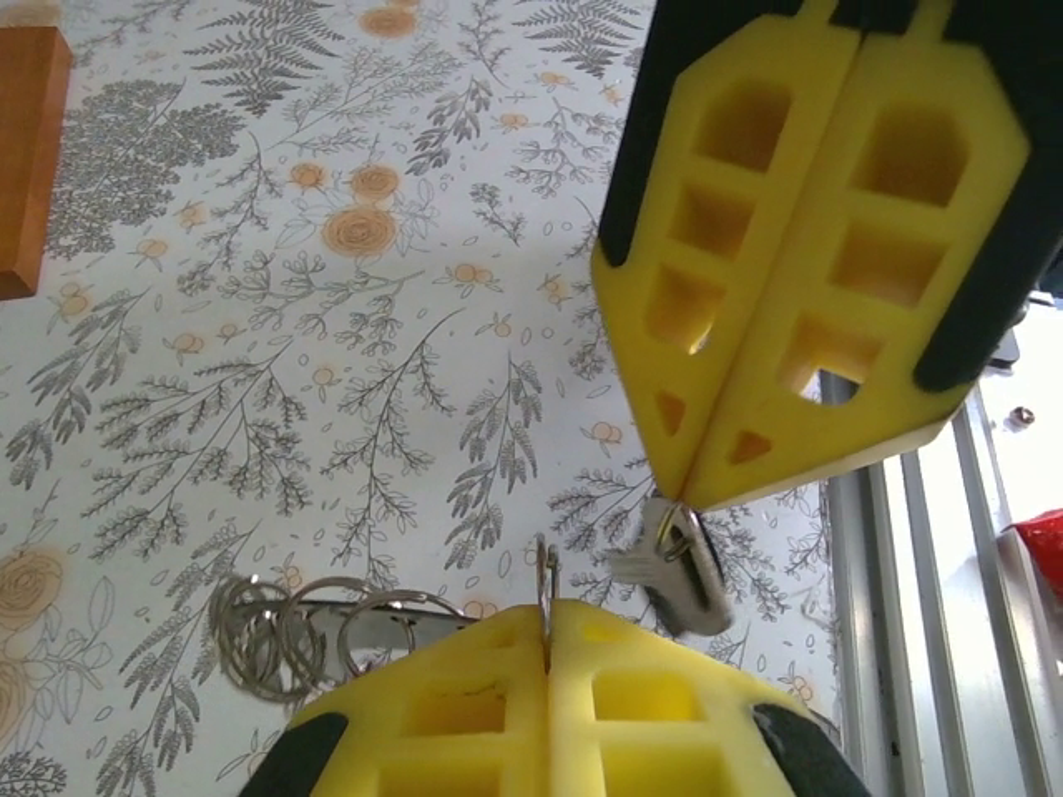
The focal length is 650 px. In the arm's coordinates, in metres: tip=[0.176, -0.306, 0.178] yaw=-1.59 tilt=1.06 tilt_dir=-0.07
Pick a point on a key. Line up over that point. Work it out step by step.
Key: at (668, 573)
Going straight down, the gripper lands at: (513, 759)
Error right in the image ≈ 0.021 m
Error up in the image ≈ 0.012 m
Image right, in the arm's axes = (cos(yaw), sin(yaw)) = (cos(-1.59), sin(-1.59)) = (-0.019, -1.000)
Image up, in the arm's axes = (-sin(yaw), cos(yaw)) = (1.000, -0.019)
Move = error right × image right + error up × image up = 0.021 × (-0.019, -1.000) + 0.012 × (1.000, -0.019) = (0.012, -0.021) m
Target = tip + move = (0.176, -0.306) + (0.012, -0.021) = (0.188, -0.327) m
Distance to move = √(0.012² + (-0.021)²) = 0.024 m
Already lined up (within 0.02 m)? 0.024 ≥ 0.02, so no
